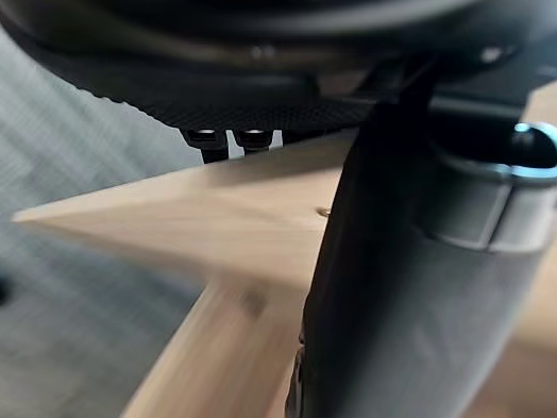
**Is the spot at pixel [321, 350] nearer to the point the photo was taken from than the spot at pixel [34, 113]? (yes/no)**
yes

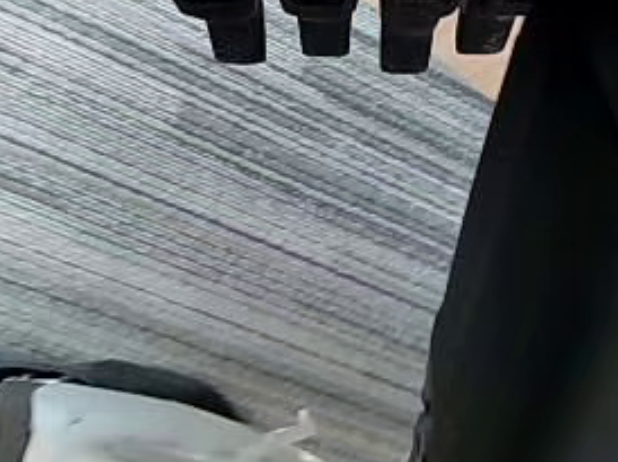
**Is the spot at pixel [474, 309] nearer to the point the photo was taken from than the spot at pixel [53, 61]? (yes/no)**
yes

